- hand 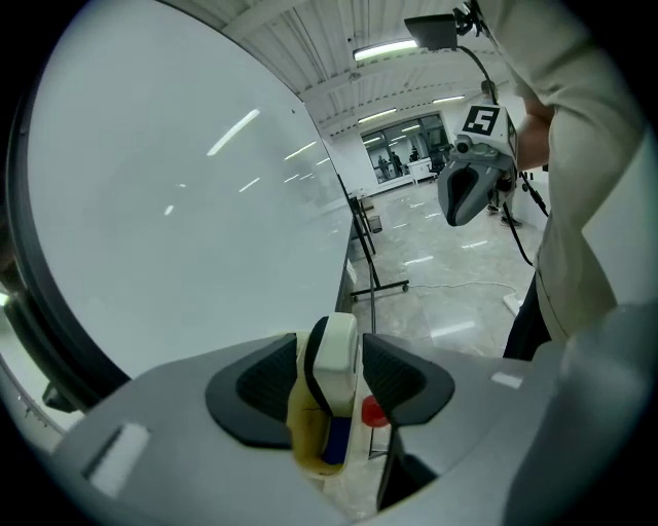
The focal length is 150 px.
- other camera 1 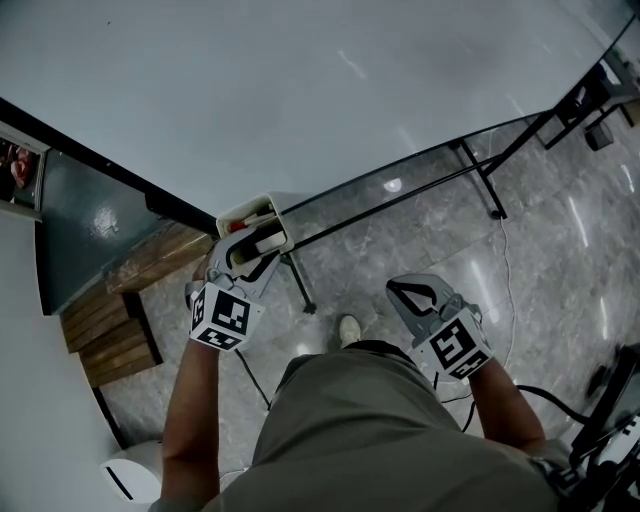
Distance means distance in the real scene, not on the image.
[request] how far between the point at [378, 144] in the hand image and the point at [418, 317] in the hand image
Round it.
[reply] As the crow flies, the point at [378, 144] in the hand image to the point at [418, 317] in the hand image is 512 cm.
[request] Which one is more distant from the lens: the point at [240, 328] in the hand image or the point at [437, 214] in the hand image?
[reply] Out of the point at [240, 328] in the hand image and the point at [437, 214] in the hand image, the one further from the camera is the point at [437, 214] in the hand image.
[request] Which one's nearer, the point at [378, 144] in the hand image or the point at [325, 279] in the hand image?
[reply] The nearer to the camera, of the point at [378, 144] in the hand image and the point at [325, 279] in the hand image, is the point at [325, 279] in the hand image.
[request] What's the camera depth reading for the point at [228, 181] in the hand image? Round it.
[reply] The z-distance from the camera to the point at [228, 181] in the hand image is 17 cm.
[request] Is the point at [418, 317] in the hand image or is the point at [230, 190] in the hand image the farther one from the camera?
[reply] From the camera's viewpoint, the farther of the point at [418, 317] in the hand image and the point at [230, 190] in the hand image is the point at [418, 317] in the hand image.
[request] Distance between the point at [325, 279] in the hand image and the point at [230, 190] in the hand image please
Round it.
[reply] Taking depth into account, the point at [325, 279] in the hand image and the point at [230, 190] in the hand image are 26 cm apart.
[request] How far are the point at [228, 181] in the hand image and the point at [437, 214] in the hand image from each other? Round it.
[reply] The distance separating the point at [228, 181] in the hand image and the point at [437, 214] in the hand image is roughly 307 cm.
